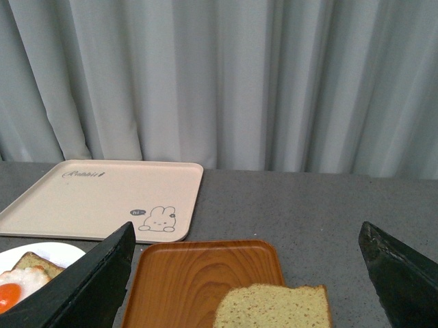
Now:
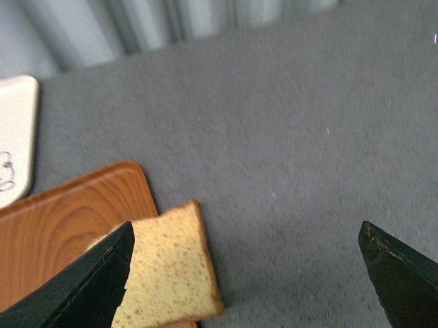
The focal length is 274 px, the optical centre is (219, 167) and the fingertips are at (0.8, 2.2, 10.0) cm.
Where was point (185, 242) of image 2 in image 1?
[314, 316]
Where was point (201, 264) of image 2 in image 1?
out of view
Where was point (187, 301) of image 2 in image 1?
out of view
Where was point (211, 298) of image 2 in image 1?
out of view
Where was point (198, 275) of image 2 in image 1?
out of view
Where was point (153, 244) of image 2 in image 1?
[286, 308]
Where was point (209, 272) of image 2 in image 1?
out of view
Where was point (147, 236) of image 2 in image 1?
[281, 299]
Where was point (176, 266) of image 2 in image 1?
out of view
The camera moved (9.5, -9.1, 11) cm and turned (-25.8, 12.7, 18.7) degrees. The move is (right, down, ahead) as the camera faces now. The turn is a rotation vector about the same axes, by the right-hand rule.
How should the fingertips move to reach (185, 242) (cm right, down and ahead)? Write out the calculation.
Same point in image 1: (314, 316)
Lens distortion: small
Corrected for the turn = (314, 316) rotated by (25.8, -12.7, -18.7) degrees = (261, 155)
Parallax in y = 155 - 242 = -87 px
Pixels from centre = 155 - 167 = -12 px
Depth = (focal length * move down - pixels from centre * move ahead) / parallax = (274 * (-9.1) - (-12) * 11) / (-87) = (-2493.4 - (-132)) / (-87) = -2361.4 / (-87) = 27.1 cm
Right of the camera = (x - centre x) * depth / focal length = (185 - 219) * 27.1 / 274 = -3.4 cm
Down from the camera = (y - centre y) * depth / focal length = (242 - 167) * 27.1 / 274 = 7.4 cm
Offset = (right, down, depth) - fingertips = (-3.4, 7.4, 27.1) - (0.8, 2.2, 10.0) = (-4.2, 5.2, 17.1) cm
If I closed now, would that point be between the fingertips? no
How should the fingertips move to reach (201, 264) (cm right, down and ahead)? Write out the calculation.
Same point in image 1: out of view, so can't triangulate
Depth by eye ≈ 26.3 cm
Right of the camera ≈ -1.7 cm
Down from the camera ≈ 9.5 cm
Offset = (right, down, depth) - fingertips = (-1.7, 9.5, 26.3) - (0.8, 2.2, 10.0) = (-2.5, 7.3, 16.3) cm
If I closed now, would that point be between the fingertips? no
